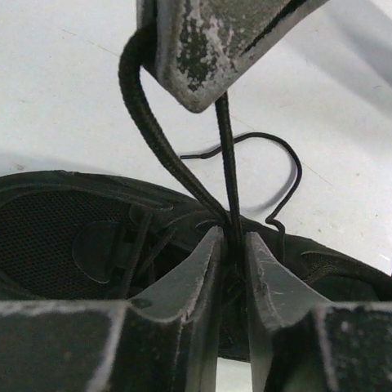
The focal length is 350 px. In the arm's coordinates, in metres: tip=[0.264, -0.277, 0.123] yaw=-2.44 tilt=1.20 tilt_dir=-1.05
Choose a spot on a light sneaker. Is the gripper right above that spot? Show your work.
Light sneaker: pixel (27, 237)
Where the gripper would land: (166, 262)
Gap right in the picture ≈ -0.083 m
Gap up in the picture ≈ 0.003 m
Picture right, in the arm's axes = (cos(yaw), sin(yaw)) = (cos(-2.44), sin(-2.44)) = (-0.764, -0.645)
Picture up, in the arm's axes = (-sin(yaw), cos(yaw)) = (0.645, -0.764)
Move = gap right * picture right + gap up * picture up = -0.083 * (-0.764, -0.645) + 0.003 * (0.645, -0.764) = (0.065, 0.051) m
Goal = tip + move = (0.264, -0.277) + (0.065, 0.051) = (0.329, -0.226) m
Length of the move = sqrt(0.065^2 + 0.051^2) = 0.083 m
Lined up (within 0.02 m)? 0.083 >= 0.02, so no
